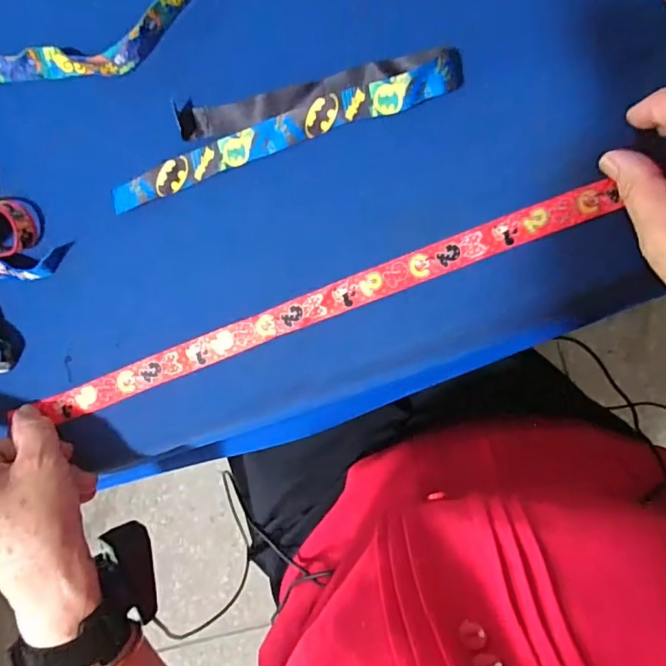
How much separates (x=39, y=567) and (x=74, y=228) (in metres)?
0.220

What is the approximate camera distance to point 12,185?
14.43 inches

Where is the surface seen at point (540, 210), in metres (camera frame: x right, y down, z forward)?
(0.130, -0.077, 0.323)

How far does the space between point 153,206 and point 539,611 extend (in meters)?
0.323

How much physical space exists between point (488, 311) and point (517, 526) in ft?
0.488

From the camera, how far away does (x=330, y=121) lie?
334mm

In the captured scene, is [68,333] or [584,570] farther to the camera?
[68,333]

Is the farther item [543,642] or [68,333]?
[68,333]

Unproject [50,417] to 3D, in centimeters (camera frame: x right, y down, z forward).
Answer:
(-20.1, 6.0, 37.0)

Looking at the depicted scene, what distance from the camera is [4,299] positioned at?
0.373m

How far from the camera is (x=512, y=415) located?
0.449m

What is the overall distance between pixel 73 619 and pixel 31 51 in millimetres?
361

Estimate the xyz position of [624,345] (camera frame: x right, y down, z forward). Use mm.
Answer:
(580, 26, 1026)

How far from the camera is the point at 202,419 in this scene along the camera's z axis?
1.276 ft

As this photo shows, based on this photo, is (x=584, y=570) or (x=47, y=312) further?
(x=47, y=312)

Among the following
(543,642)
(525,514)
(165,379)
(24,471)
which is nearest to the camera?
(543,642)

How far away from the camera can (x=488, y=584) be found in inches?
9.50

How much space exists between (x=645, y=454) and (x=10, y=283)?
0.498m

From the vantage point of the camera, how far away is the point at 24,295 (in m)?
0.371

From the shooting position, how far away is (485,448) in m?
0.403

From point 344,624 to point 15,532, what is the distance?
0.199 metres

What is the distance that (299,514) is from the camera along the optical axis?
447 millimetres

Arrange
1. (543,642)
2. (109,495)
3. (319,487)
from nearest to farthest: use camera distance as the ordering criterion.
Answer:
(543,642) → (319,487) → (109,495)
